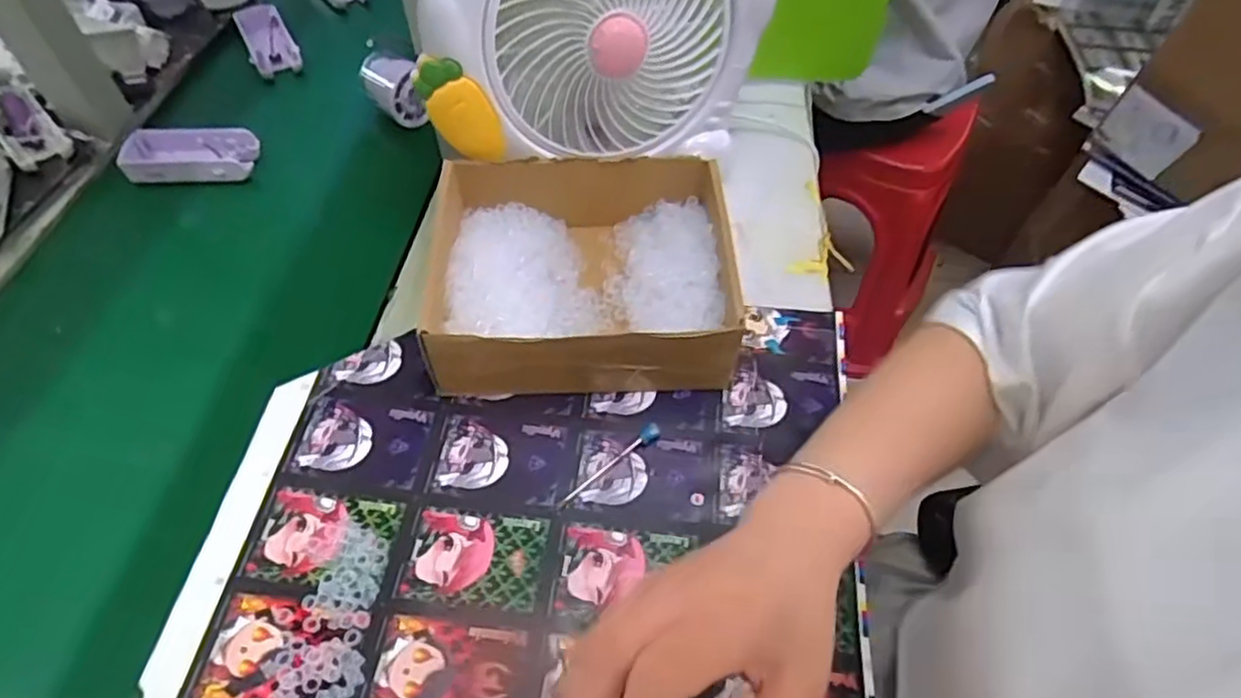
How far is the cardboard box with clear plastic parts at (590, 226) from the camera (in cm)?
51.1
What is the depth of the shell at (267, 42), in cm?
72.5
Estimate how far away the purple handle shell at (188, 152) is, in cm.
63.1
